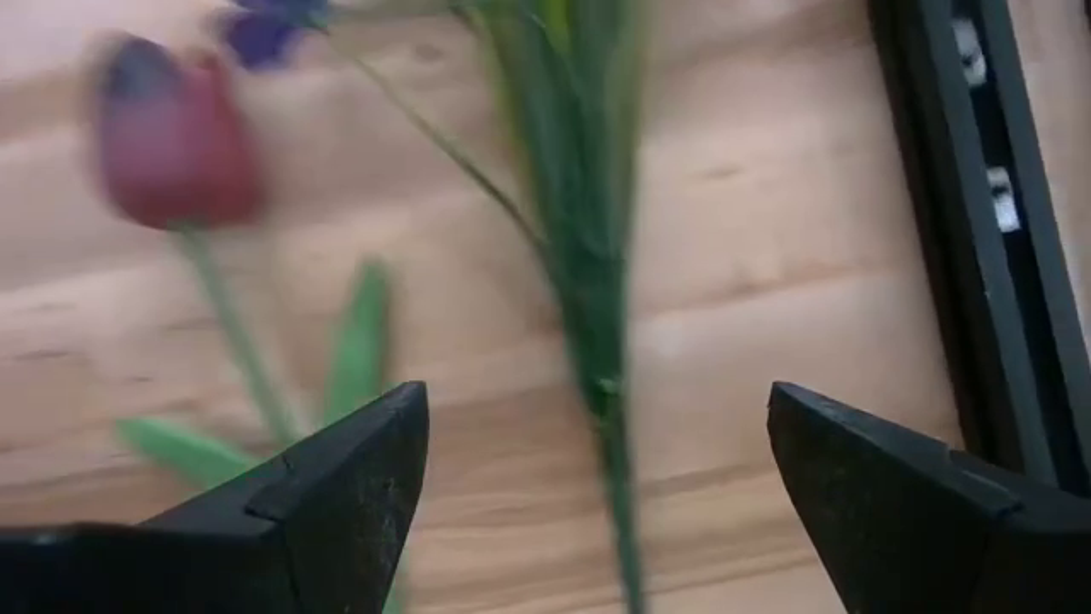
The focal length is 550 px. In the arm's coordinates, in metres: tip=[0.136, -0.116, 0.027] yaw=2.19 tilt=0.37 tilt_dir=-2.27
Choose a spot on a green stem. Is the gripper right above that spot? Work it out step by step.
Green stem: pixel (588, 343)
Where the gripper would land: (609, 378)
Error right in the picture ≈ -0.006 m
Error up in the picture ≈ 0.009 m
Picture right, in the arm's axes = (cos(yaw), sin(yaw)) = (cos(2.19), sin(2.19)) = (-0.580, 0.814)
Picture up, in the arm's axes = (-sin(yaw), cos(yaw)) = (-0.814, -0.580)
Move = error right · picture right + error up · picture up = -0.006 · (-0.580, 0.814) + 0.009 · (-0.814, -0.580) = (-0.004, -0.010) m
Goal = tip + move = (0.136, -0.116) + (-0.004, -0.010) = (0.132, -0.126) m
Length of the move = √((-0.004)² + (-0.010)²) = 0.011 m
Lined up (within 0.02 m)? 0.011 < 0.02, so yes
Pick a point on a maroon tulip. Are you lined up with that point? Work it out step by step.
Maroon tulip: pixel (173, 144)
Where the gripper would land: (609, 378)
Error right in the picture ≈ -0.107 m
Error up in the picture ≈ 0.058 m
Picture right, in the arm's axes = (cos(yaw), sin(yaw)) = (cos(2.19), sin(2.19)) = (-0.580, 0.814)
Picture up, in the arm's axes = (-sin(yaw), cos(yaw)) = (-0.814, -0.580)
Move = error right · picture right + error up · picture up = -0.107 · (-0.580, 0.814) + 0.058 · (-0.814, -0.580) = (0.015, -0.121) m
Goal = tip + move = (0.136, -0.116) + (0.015, -0.121) = (0.151, -0.237) m
Length of the move = √(0.015² + (-0.121)²) = 0.122 m
Lined up (within 0.02 m)? 0.122 ≥ 0.02, so no
